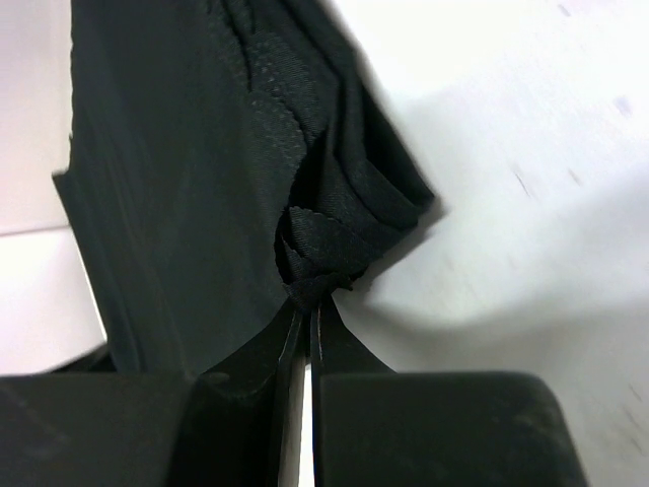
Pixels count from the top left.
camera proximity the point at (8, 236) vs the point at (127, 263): point at (127, 263)
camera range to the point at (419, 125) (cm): 11.2
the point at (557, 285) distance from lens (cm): 9.2
